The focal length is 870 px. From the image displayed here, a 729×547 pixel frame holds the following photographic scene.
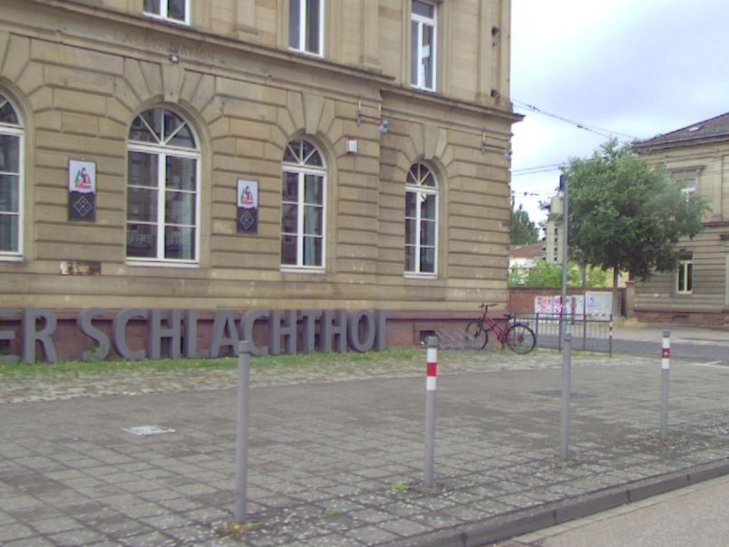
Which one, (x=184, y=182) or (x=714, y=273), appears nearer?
(x=184, y=182)

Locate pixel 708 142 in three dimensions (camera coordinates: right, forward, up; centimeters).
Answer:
(1811, 4801, 664)

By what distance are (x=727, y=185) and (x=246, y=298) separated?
122 feet

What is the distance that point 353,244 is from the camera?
742 inches

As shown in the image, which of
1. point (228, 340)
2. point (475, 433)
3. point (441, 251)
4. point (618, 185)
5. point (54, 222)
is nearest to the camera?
point (475, 433)

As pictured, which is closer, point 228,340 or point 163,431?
point 163,431

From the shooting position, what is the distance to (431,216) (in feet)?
72.4

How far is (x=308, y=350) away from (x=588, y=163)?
30160mm

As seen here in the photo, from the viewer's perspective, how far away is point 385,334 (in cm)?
2010

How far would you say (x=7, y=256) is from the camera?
1408 cm

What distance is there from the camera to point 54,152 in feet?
47.1

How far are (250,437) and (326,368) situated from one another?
6.51 metres

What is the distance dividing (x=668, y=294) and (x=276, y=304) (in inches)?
1445

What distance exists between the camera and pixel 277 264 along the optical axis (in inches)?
687

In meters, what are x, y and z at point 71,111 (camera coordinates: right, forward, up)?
(-4.99, 14.61, 2.65)

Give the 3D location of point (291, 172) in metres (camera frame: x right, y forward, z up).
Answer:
(-1.55, 18.30, 2.02)

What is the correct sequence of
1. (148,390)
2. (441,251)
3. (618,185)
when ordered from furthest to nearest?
1. (618,185)
2. (441,251)
3. (148,390)

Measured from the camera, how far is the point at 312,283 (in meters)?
18.0

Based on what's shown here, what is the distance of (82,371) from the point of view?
13.0m

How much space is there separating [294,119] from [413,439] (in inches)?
418

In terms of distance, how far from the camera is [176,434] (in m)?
8.15

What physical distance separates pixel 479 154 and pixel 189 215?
8571 mm

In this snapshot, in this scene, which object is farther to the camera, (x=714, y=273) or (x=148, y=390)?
(x=714, y=273)
